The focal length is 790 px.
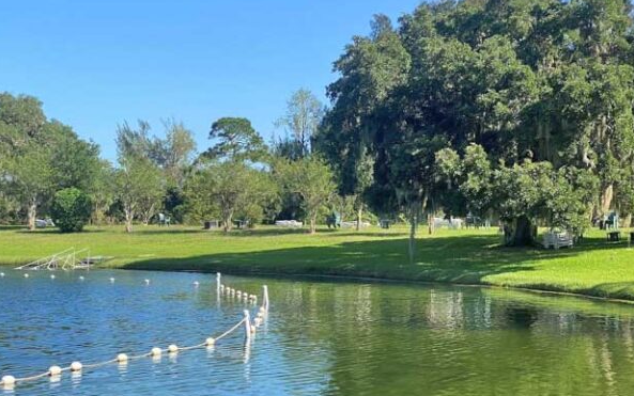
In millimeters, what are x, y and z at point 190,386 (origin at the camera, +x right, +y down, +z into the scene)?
(-2712, 4077, 17202)

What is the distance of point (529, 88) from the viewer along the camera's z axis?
129 ft

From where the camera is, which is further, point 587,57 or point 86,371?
point 587,57

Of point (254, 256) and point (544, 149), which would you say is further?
point (254, 256)

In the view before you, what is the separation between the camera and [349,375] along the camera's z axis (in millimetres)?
18089

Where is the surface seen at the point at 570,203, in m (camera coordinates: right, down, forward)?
(11.83, 0.25, 36.43)

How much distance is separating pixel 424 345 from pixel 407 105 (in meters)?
25.9

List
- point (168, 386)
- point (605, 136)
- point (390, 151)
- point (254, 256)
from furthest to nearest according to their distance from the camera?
point (254, 256) → point (390, 151) → point (605, 136) → point (168, 386)

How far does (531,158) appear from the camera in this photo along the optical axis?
4224 cm

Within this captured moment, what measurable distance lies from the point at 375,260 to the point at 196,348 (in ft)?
90.1

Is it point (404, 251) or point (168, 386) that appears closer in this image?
point (168, 386)

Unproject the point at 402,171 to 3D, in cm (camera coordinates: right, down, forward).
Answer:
(466, -146, 4291)

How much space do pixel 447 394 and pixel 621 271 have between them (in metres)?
24.9

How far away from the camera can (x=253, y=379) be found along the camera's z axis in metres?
17.8

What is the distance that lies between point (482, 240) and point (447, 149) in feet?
56.6

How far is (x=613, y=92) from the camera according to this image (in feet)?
121

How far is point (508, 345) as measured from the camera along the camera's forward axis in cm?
2202

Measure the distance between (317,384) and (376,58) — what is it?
42.1 m

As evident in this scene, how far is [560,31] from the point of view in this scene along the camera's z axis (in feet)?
140

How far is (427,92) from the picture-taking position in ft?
148

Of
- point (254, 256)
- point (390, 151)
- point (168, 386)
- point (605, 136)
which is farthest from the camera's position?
point (254, 256)

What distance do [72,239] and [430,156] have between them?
43.8 m

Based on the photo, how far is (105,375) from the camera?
18.6 meters
